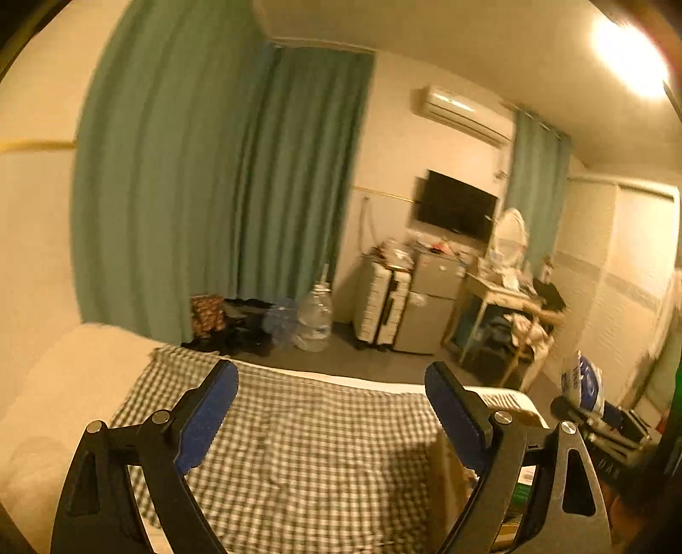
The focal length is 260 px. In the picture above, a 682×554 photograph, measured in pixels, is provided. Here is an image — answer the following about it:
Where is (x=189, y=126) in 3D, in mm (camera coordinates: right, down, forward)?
(-691, -807, 966)

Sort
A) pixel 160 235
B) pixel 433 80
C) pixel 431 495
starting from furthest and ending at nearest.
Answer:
pixel 433 80
pixel 160 235
pixel 431 495

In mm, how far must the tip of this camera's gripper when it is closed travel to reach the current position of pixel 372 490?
418

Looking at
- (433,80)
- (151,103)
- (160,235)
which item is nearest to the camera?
(151,103)

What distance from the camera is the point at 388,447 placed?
1.555ft

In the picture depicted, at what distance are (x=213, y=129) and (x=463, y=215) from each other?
192.0 centimetres

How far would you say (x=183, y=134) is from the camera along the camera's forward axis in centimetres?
94.7

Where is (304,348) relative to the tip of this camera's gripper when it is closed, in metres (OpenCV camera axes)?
(-0.175, 0.356, 1.601)

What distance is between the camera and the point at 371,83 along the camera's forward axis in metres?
1.621

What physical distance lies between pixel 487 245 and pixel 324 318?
5.020 ft

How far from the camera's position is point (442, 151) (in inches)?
69.69

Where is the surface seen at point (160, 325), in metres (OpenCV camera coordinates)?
(-0.838, 0.173, 1.091)

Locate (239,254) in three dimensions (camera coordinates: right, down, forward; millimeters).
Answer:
(-750, -303, 2078)

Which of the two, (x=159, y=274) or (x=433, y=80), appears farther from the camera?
(x=433, y=80)

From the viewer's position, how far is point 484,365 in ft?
5.982

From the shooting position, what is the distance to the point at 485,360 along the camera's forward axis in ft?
6.031

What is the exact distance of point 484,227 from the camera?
189.2cm

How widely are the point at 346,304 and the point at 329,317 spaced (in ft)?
1.584

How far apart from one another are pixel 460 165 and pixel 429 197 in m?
0.437

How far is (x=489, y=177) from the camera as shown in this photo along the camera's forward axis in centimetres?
181.1

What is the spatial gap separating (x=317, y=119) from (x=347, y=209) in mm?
785

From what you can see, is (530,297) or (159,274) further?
(530,297)

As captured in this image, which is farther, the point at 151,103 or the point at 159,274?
the point at 159,274

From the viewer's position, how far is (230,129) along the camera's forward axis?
150.5 cm

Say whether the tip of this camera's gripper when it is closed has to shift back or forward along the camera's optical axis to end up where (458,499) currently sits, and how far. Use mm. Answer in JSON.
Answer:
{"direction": "forward", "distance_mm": 149}

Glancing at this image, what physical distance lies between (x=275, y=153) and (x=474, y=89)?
1.876m

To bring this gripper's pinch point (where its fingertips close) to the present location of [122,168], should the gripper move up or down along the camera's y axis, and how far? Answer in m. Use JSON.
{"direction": "up", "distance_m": 0.467}
